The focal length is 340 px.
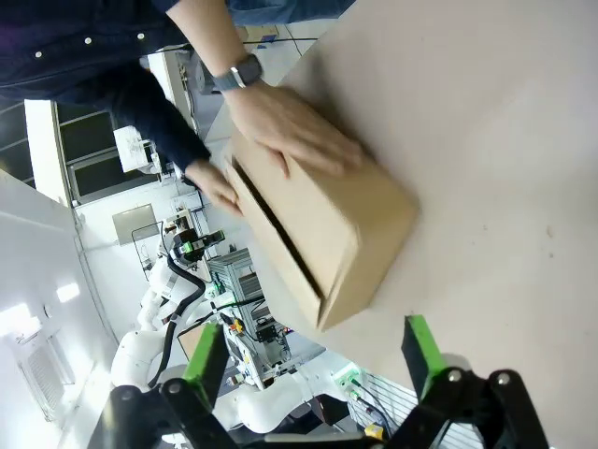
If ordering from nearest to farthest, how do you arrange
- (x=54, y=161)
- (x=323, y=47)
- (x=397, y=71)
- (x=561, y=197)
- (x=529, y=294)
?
1. (x=561, y=197)
2. (x=529, y=294)
3. (x=397, y=71)
4. (x=323, y=47)
5. (x=54, y=161)

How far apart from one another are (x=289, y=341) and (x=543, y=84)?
8.489 ft

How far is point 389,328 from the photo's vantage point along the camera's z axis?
0.531 m

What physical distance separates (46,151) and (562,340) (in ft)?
17.385

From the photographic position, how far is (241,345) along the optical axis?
2479mm

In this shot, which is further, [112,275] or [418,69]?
[112,275]

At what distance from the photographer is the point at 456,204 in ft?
1.115

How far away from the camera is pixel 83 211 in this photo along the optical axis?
4264 millimetres

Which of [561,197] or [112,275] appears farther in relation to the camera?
[112,275]

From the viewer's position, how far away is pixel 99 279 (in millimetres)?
4371

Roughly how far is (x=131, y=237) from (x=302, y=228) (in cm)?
487.8

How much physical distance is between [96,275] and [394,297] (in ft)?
16.483

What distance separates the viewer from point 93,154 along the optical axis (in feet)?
14.109

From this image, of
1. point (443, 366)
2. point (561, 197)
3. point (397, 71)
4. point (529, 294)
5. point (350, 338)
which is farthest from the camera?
point (350, 338)

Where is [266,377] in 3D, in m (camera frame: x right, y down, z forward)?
(-0.256, 1.112, 2.427)

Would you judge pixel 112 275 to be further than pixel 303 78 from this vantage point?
Yes

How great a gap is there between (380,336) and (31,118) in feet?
17.345

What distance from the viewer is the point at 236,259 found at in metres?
2.664

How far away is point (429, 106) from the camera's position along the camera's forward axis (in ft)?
1.072

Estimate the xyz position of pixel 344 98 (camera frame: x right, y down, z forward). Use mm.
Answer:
(62, -188, 445)

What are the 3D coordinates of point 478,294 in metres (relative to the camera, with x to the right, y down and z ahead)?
(0.205, 0.070, 0.344)

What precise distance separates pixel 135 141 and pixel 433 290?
4.604 meters

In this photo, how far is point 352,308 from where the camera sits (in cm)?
52.2
